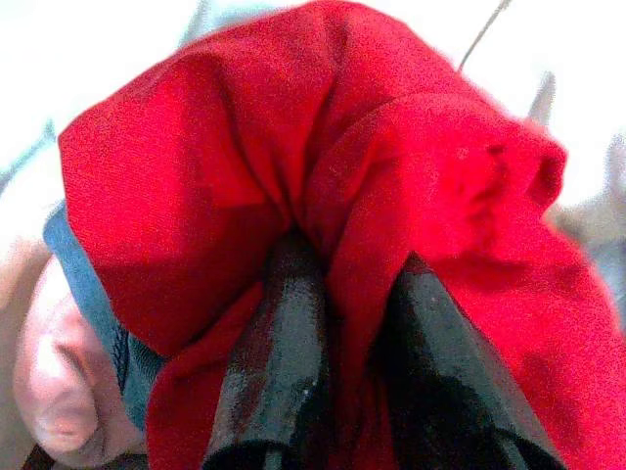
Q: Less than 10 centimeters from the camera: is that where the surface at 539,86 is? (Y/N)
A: N
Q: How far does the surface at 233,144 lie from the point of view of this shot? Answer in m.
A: about 0.09 meters
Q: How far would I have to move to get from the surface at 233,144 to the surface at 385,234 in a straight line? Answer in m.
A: about 0.04 meters
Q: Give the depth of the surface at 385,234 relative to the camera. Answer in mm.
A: about 67 millimeters
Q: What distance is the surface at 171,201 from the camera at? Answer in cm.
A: about 9 centimeters
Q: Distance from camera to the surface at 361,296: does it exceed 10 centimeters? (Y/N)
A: N
